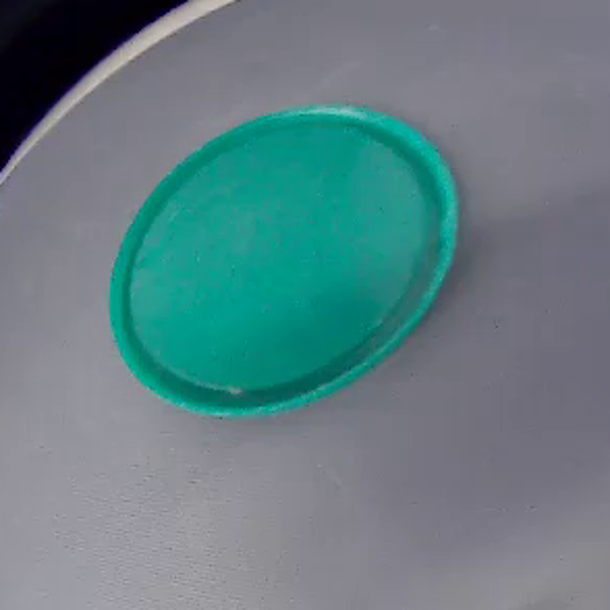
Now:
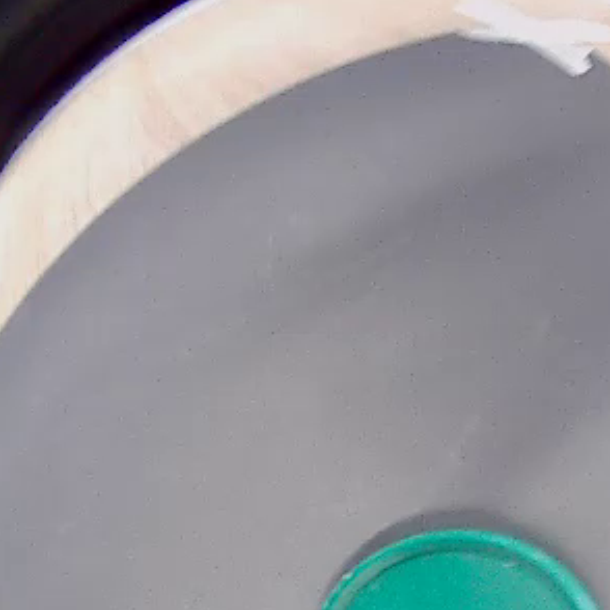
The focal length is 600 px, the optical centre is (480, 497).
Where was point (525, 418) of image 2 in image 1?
[402, 63]
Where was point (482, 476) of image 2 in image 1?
[350, 90]
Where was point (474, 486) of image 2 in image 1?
[340, 95]
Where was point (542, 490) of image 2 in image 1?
[406, 95]
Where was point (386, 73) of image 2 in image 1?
out of view
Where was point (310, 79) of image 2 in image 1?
out of view
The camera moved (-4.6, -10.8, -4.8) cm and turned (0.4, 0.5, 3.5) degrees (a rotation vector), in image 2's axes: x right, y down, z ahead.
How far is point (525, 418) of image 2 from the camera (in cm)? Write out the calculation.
In image 1: (402, 63)
Lens distortion: too large to triangulate
Depth by eye ≈ 16.8 cm
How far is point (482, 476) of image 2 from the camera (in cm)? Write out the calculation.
In image 1: (350, 90)
Lens distortion: too large to triangulate
Depth by eye ≈ 16.5 cm
